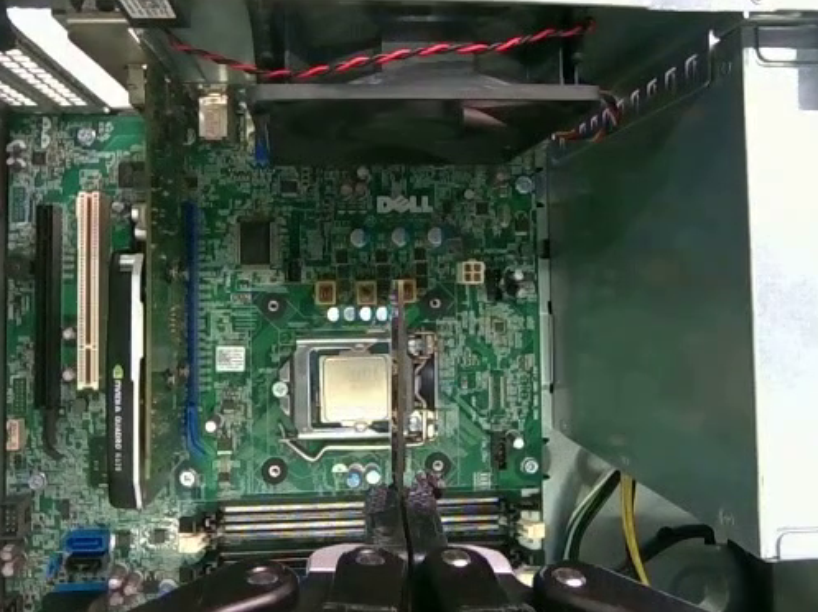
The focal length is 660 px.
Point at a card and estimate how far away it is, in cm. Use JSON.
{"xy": [124, 364], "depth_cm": 22.7}
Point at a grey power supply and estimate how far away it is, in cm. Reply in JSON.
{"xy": [706, 282], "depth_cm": 19.0}
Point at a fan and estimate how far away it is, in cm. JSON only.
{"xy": [412, 115], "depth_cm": 19.2}
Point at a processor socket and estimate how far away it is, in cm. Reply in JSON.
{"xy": [354, 390], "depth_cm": 29.7}
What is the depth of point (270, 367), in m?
0.300
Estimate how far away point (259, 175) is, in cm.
30.4
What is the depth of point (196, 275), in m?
0.295
